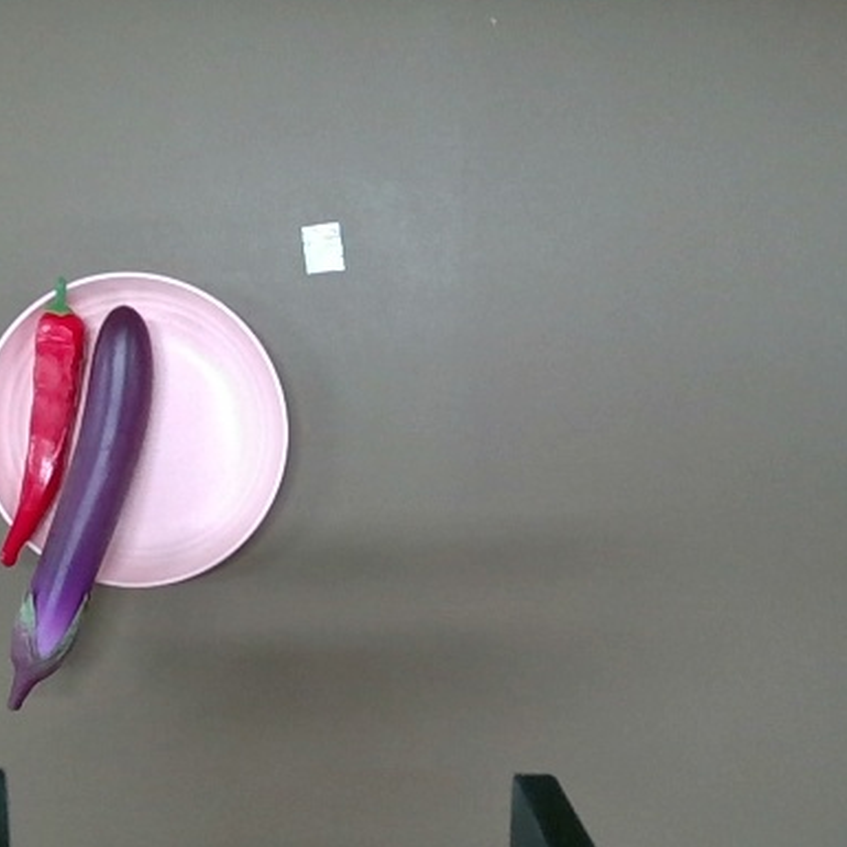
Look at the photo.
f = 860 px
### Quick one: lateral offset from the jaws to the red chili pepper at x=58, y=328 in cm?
14.7 cm left

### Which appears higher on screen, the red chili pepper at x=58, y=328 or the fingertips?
the red chili pepper at x=58, y=328

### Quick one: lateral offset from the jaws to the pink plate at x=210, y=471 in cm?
6.0 cm left

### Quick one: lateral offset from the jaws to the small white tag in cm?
1.3 cm right

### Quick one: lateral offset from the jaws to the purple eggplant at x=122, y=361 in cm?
10.5 cm left

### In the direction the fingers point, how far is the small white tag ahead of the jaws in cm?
39.3 cm

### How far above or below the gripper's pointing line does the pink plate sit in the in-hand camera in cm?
2.6 cm up

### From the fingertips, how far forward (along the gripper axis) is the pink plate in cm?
39.3 cm

